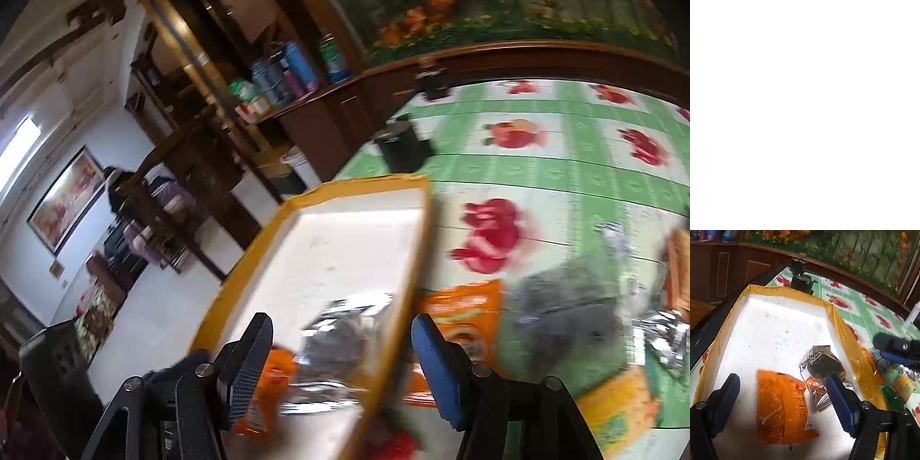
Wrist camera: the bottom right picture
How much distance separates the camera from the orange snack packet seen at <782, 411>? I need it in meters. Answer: 0.131 m.
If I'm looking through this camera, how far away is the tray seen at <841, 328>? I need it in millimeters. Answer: 272 mm.
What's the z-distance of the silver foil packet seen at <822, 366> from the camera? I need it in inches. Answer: 7.6 in.
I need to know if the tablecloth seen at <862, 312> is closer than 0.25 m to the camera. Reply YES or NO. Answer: NO.
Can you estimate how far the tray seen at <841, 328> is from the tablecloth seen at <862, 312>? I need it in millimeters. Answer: 275 mm.
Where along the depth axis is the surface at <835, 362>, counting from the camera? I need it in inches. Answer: 8.2 in.
